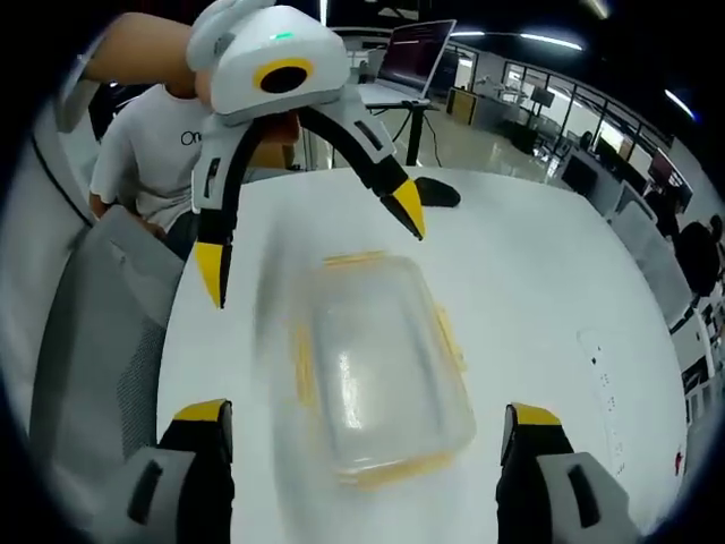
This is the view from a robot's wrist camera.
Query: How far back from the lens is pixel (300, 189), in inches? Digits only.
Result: 16.4
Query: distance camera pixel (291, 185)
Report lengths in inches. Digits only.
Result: 16.9
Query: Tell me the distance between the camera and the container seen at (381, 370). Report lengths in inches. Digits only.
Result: 9.0
